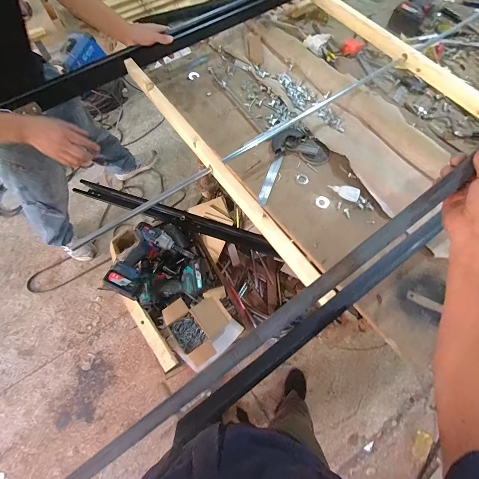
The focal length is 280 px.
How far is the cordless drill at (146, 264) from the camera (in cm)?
92.6
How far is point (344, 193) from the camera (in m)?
0.79
